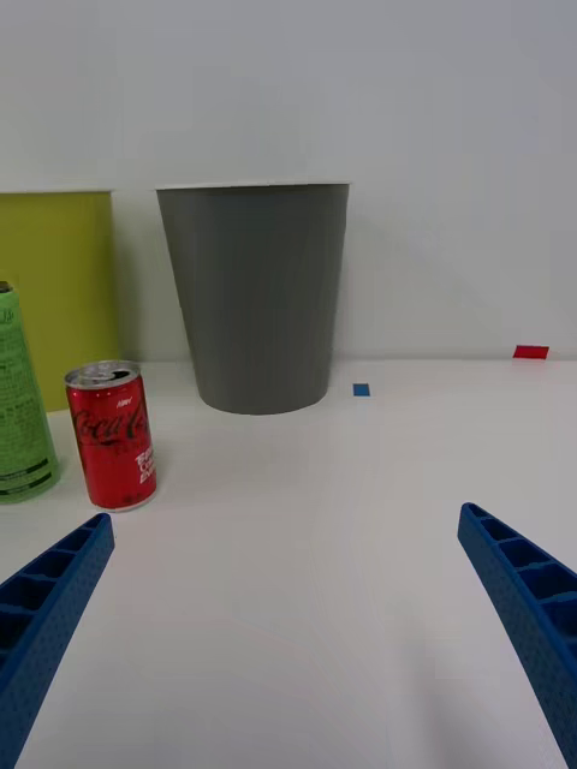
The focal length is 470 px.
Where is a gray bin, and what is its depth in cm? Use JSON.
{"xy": [257, 292], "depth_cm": 45.3}
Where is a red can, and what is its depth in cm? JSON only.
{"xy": [108, 412], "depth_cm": 32.3}
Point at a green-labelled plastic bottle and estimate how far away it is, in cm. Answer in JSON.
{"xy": [27, 452], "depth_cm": 36.2}
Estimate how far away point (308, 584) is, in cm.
28.9
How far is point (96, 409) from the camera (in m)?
0.319
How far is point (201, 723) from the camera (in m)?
0.213
